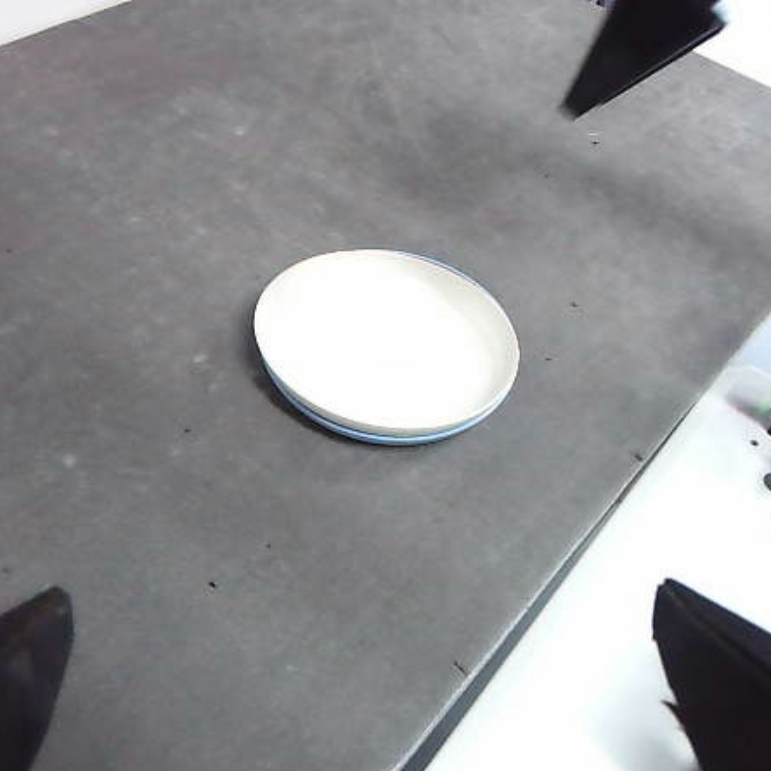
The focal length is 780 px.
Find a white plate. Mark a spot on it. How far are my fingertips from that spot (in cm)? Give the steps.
Where the fingertips would meet: pixel (373, 605), depth: about 12.3 cm
White plate: pixel (385, 342), depth: about 61.9 cm
Forward = object depth - fingertip depth = 61.9 - 12.3 = 49.6 cm
Right of the fingertips: about 1.4 cm
Down from the fingertips: about -8.8 cm
Straight-line distance = sqrt(forward^2 + right^2 + down^2) = sqrt(49.6^2 + 1.4^2 + (-8.8)^2) = 50.4 cm
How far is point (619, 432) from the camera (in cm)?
59.8
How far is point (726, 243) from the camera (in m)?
0.756
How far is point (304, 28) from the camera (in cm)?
93.4
